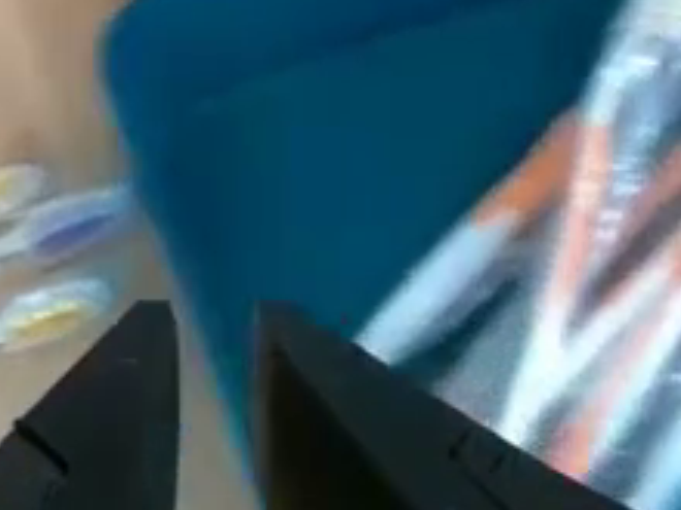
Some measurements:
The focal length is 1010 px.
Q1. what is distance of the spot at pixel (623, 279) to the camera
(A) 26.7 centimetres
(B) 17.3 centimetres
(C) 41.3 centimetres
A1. (A)

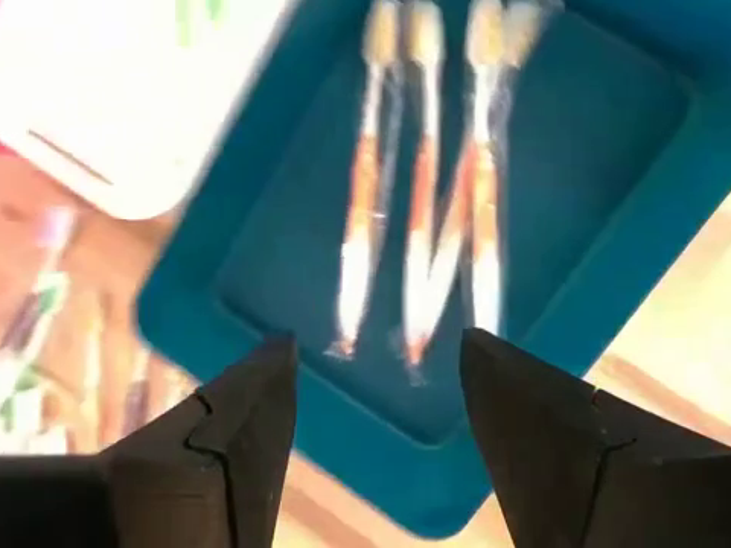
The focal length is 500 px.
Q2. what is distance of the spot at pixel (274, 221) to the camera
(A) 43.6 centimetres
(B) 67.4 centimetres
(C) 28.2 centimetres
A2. (C)

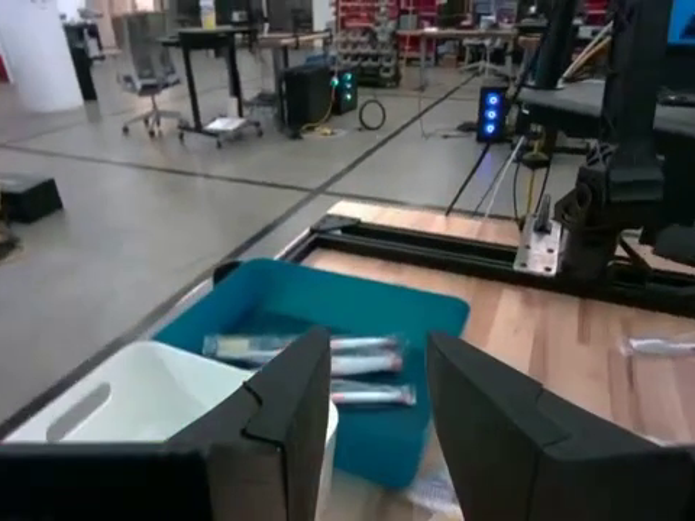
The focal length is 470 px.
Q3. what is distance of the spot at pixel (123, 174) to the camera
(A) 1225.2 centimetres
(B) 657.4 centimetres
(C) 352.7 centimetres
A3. (C)

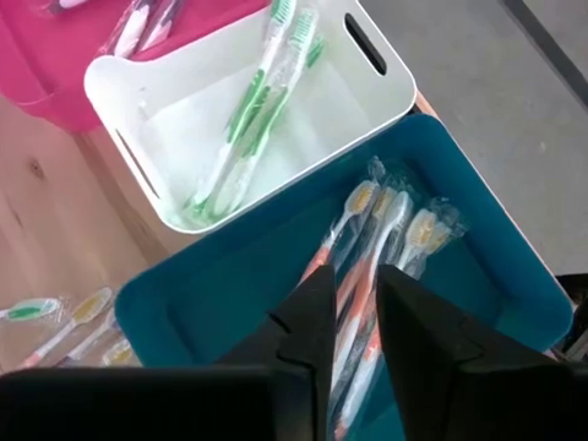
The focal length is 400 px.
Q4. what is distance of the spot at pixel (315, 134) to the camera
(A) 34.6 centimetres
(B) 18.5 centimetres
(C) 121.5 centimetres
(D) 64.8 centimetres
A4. (A)

